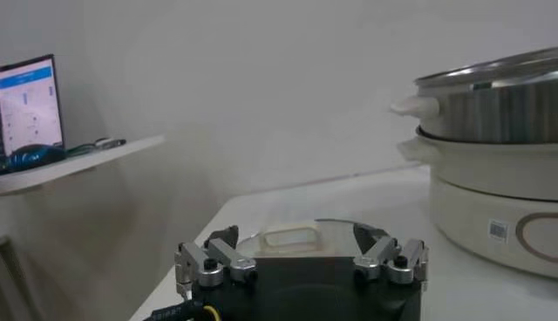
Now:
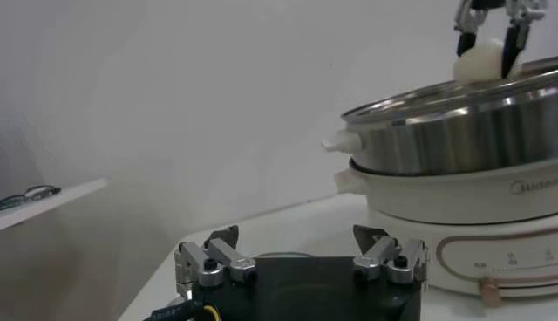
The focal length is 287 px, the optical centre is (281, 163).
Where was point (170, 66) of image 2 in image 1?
[230, 27]
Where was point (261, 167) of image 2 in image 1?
[312, 136]
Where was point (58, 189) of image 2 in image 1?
[124, 141]
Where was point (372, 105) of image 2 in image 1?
[449, 74]
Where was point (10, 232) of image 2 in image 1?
[81, 177]
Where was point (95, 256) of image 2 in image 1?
[150, 207]
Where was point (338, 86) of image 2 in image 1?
[402, 56]
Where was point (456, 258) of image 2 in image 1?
[540, 238]
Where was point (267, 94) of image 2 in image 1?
[325, 61]
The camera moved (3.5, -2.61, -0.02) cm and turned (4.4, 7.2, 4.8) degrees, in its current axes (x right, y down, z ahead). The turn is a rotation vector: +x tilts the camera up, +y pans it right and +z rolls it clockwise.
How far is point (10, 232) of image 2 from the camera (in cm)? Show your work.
Same point in image 1: (81, 177)
Lens distortion: small
Without the rotation = (81, 177) rotated by (-4.4, -7.2, -4.8) degrees = (23, 222)
Disparity in x = 23 - 10 = 13 px
Pixels from centre = 23 - 281 = -258 px
Depth = (focal length * move right - pixels from centre * move ahead) / disparity = (287 * 3.5 - (-258) * (-0.02)) / 13 = (1004.5 - 5.16) / 13 = 999.34 / 13 = 76.9 cm
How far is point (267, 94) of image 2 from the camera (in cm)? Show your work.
Same point in image 1: (325, 61)
Lens distortion: small
Without the rotation = (325, 61) rotated by (-4.4, -7.2, -4.8) degrees = (281, 84)
Disparity in x = 281 - 267 = 14 px
Pixels from centre = 281 - 281 = 0 px
Depth = (focal length * move right - pixels from centre * move ahead) / disparity = (287 * 3.5 - 0 * (-0.02)) / 14 = (1004.5 - 0) / 14 = 1004.5 / 14 = 71.8 cm
